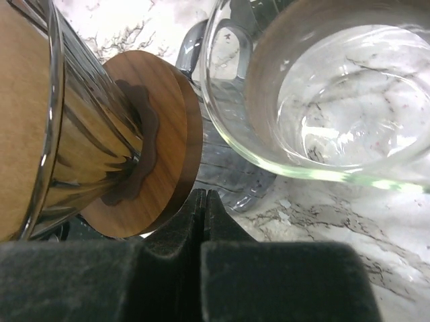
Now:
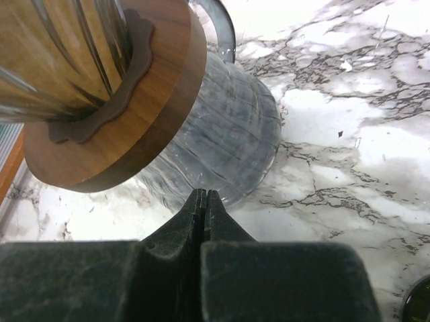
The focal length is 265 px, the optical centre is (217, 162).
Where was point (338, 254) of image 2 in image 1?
on the gripper
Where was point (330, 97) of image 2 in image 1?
out of view
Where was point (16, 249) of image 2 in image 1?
on the gripper
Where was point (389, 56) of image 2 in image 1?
out of view
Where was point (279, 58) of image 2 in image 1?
out of view
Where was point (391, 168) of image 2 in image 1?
out of view
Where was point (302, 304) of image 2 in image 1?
on the gripper
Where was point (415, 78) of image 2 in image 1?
out of view
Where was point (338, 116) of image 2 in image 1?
out of view
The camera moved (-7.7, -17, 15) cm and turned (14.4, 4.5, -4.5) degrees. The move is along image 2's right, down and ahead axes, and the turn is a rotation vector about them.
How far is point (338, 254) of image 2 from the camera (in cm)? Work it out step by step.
Match in image 1: it moves with the camera, so can't triangulate
Depth by eye ≈ 3.2 cm
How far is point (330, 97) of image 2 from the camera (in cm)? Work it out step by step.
Match in image 1: out of view, so can't triangulate
Depth by eye ≈ 17.6 cm
